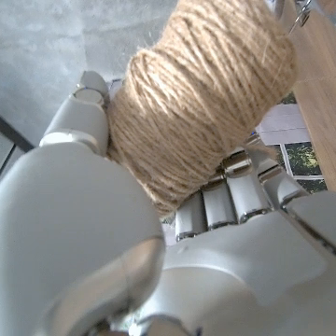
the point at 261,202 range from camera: 0.093 m
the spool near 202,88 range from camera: 0.083 m
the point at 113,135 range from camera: 0.097 m
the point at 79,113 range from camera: 0.089 m
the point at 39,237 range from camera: 0.046 m
